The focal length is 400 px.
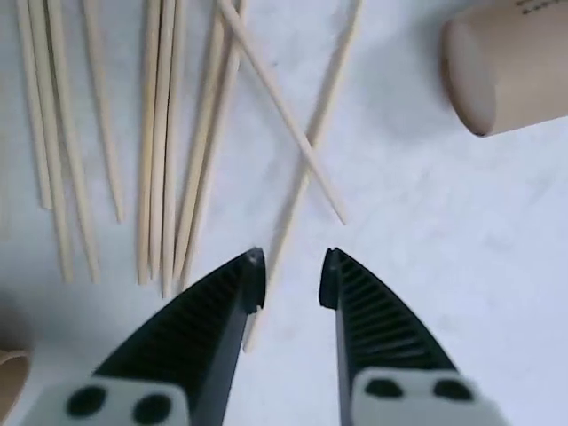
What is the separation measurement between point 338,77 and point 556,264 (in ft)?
0.531

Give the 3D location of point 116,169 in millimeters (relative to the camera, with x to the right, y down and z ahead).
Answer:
(-79, -18, 197)

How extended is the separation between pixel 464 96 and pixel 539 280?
0.119 metres

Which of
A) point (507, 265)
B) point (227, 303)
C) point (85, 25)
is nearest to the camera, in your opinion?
point (227, 303)

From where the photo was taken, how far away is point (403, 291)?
22.4 cm

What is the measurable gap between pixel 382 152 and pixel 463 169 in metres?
0.045

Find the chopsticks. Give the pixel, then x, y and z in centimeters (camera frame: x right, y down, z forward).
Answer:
(169, 141), at (-5.3, -3.2, 19.6)

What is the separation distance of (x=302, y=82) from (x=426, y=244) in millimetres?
109

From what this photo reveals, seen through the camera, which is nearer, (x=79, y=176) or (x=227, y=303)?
(x=227, y=303)

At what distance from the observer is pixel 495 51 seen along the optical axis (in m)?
0.151

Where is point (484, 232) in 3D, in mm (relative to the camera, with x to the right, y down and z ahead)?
(112, 14, 221)

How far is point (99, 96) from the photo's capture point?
190 mm

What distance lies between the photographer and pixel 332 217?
21.3cm

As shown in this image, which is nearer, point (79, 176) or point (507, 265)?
point (79, 176)

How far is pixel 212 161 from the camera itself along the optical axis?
0.198 meters

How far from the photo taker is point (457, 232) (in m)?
0.219

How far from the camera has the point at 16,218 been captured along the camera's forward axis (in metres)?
0.199

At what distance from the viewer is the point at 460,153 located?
8.31 inches
